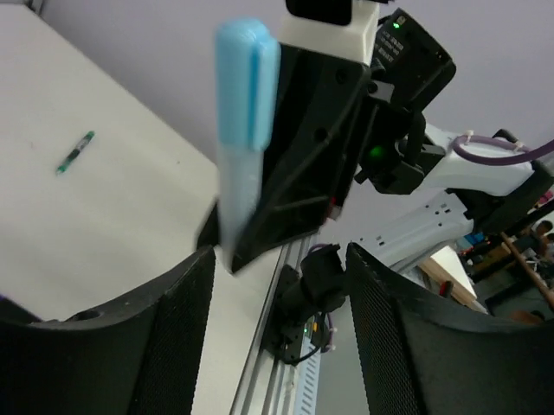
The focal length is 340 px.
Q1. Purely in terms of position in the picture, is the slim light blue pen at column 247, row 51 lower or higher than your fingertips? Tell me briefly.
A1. The slim light blue pen at column 247, row 51 is higher in the picture.

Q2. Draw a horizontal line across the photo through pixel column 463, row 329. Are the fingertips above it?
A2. Yes.

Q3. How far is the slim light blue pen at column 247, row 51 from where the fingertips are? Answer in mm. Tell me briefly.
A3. The gap is 83 mm.

